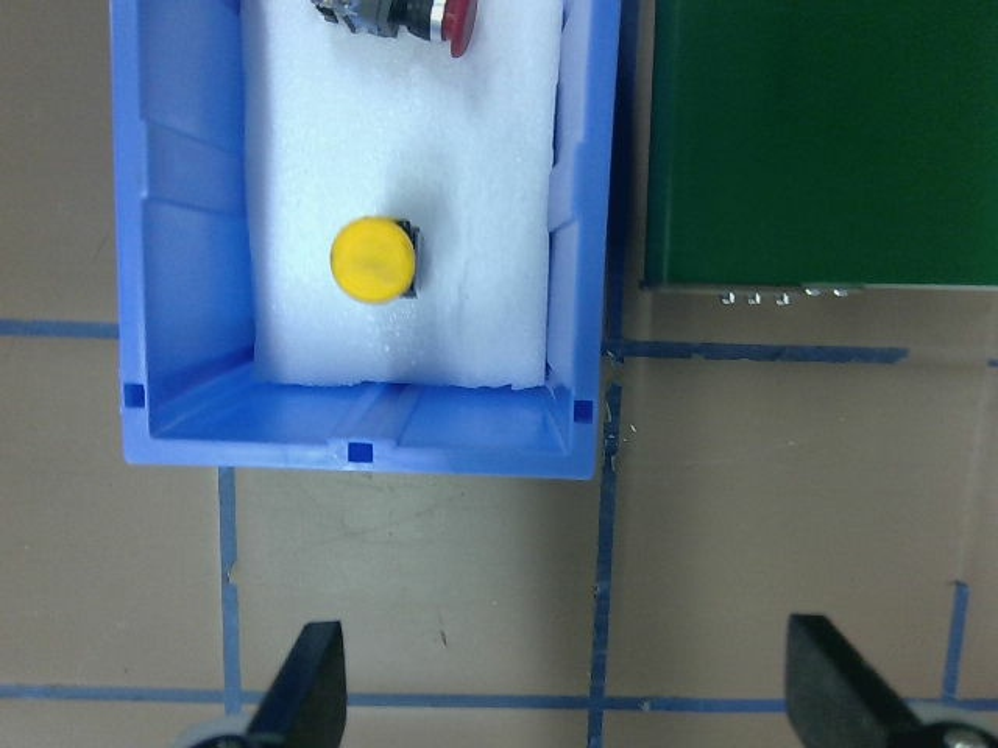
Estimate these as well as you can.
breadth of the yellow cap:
38 millimetres
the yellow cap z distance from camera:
327 millimetres
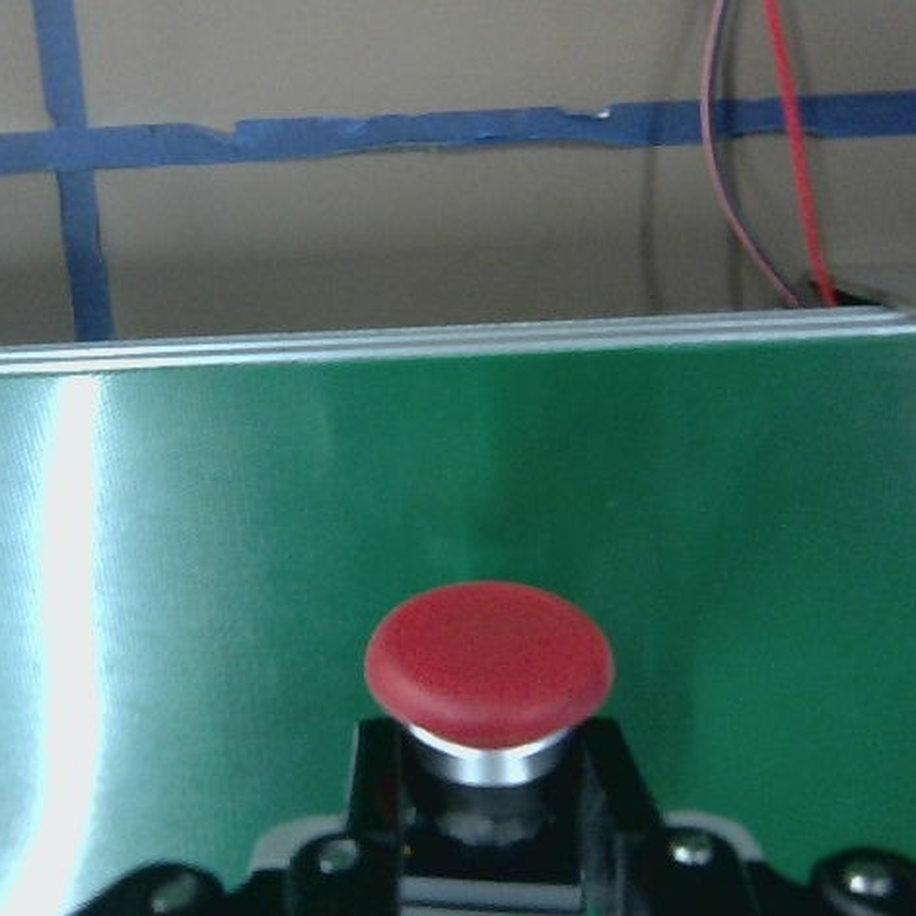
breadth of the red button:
40 millimetres
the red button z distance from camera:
146 millimetres
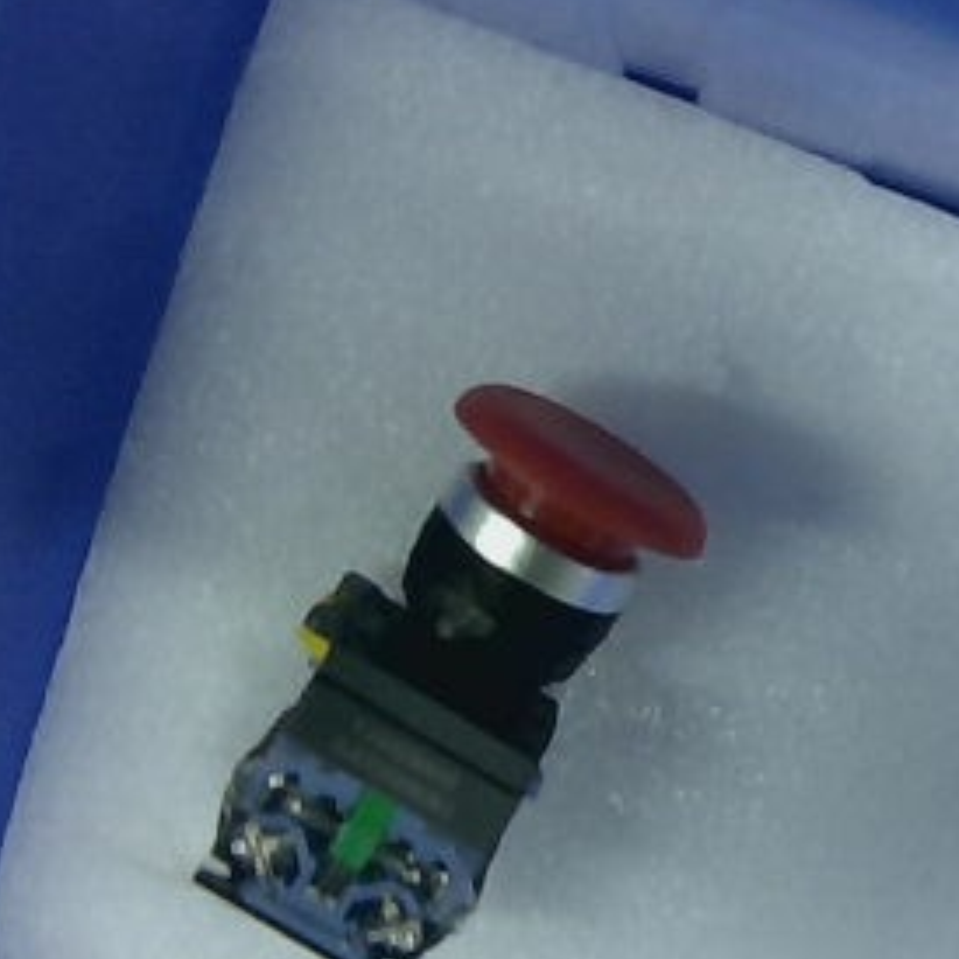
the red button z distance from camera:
205 millimetres
